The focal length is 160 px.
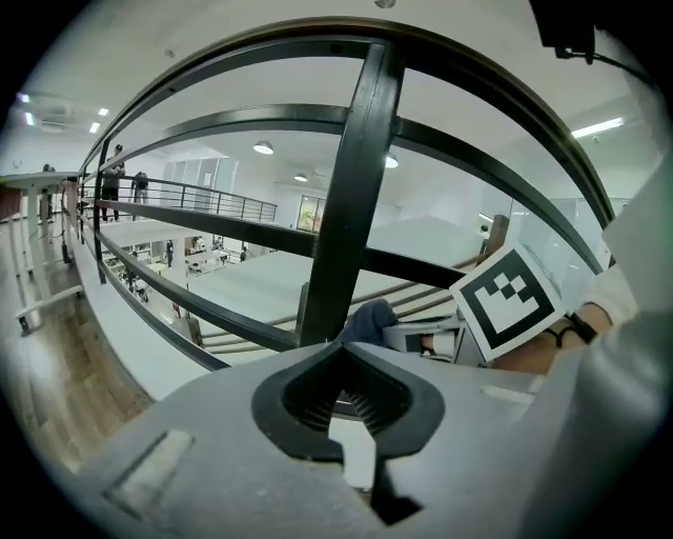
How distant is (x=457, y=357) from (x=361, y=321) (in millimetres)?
121

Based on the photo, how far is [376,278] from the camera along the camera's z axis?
169.5 cm

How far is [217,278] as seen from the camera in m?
1.950

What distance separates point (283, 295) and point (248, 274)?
535 mm

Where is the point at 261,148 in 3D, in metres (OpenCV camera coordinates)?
(-1.941, -2.865, 3.193)

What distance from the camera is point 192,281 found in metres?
2.036

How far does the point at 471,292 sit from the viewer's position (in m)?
0.106

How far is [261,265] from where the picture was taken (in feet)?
5.984

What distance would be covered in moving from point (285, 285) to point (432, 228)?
1.772m

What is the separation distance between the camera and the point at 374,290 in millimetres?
1718

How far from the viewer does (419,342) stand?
15.7 cm

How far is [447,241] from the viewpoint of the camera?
154.2 centimetres

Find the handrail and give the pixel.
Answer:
[443, 51]

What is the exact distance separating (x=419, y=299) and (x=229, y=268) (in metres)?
2.403

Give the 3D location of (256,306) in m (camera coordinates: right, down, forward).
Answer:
(-1.113, 0.552, 1.939)
